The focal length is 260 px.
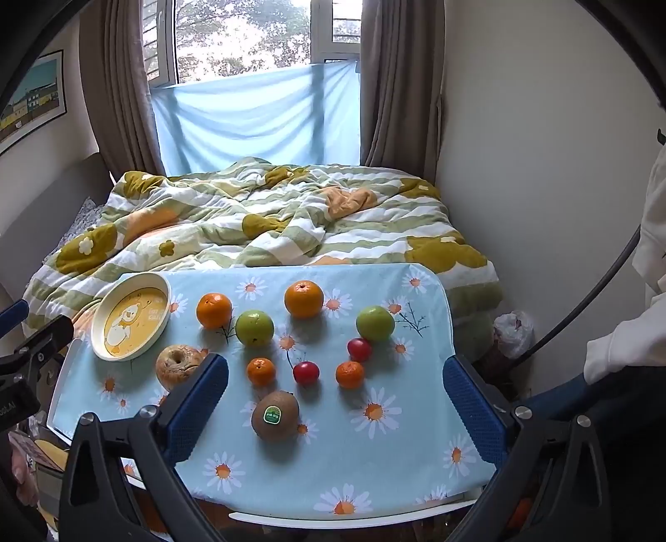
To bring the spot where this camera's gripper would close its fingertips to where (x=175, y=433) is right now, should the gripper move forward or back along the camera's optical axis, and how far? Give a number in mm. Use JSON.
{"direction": "back", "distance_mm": 70}

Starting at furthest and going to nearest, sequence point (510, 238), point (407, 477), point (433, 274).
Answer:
point (510, 238) → point (433, 274) → point (407, 477)

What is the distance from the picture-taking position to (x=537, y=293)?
598mm

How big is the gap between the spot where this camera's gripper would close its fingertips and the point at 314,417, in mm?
199

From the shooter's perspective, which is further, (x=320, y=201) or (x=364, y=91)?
(x=364, y=91)

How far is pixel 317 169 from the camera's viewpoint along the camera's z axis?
1.164 meters

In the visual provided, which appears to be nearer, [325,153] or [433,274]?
[433,274]

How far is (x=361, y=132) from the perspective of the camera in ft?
4.137

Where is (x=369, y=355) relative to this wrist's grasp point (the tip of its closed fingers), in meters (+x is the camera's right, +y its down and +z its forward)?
(0.046, 0.055, 0.196)

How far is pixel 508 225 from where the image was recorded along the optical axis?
72.5 centimetres

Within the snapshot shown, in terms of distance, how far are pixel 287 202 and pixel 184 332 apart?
2.503 feet

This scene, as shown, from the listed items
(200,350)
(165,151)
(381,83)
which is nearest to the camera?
(200,350)

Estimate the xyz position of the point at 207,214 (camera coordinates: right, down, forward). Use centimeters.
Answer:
(-50.7, -28.3, 91.6)

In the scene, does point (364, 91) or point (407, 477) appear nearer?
point (407, 477)

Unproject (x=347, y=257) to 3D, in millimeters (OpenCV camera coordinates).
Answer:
(39, -75, 708)

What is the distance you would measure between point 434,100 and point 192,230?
129.3 cm

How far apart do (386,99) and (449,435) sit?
140.3 centimetres

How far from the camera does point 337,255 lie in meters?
0.734

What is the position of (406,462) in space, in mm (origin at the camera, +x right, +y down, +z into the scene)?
(84, 206, 237)

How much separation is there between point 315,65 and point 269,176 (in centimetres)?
74.3

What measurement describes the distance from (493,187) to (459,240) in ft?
1.141

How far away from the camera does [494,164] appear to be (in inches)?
29.33

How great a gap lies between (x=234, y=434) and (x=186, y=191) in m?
0.974

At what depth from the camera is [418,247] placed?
698 mm

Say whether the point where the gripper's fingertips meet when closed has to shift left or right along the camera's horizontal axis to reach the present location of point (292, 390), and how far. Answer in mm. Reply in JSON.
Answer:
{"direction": "left", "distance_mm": 54}

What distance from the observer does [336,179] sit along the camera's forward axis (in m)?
1.129

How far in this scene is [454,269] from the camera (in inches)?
22.62
